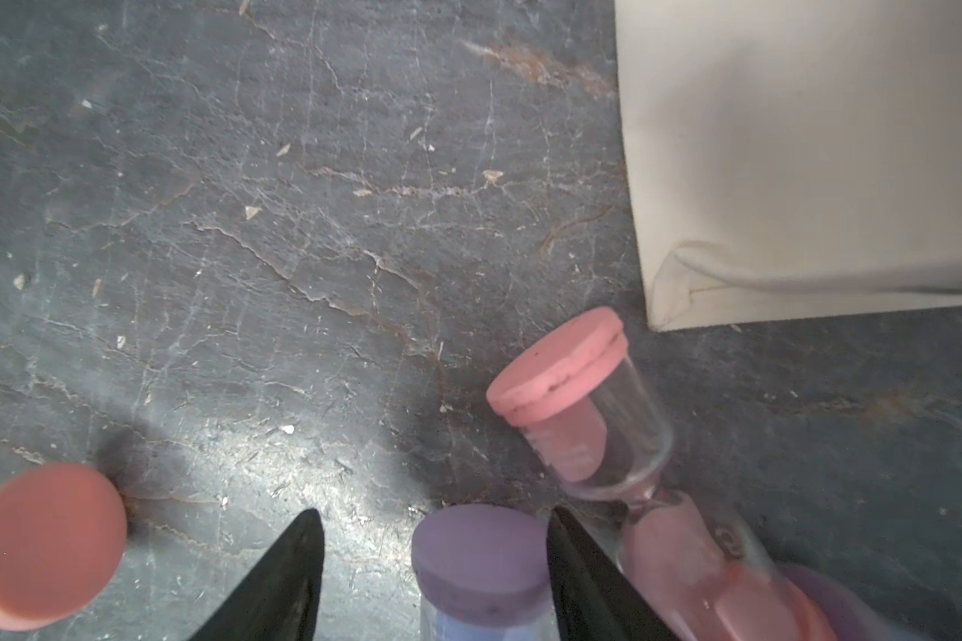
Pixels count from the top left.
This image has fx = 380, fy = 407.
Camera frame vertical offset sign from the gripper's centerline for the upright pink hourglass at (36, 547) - Down
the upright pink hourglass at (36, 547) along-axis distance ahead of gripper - 0.008 metres
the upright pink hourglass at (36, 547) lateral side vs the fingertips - Left
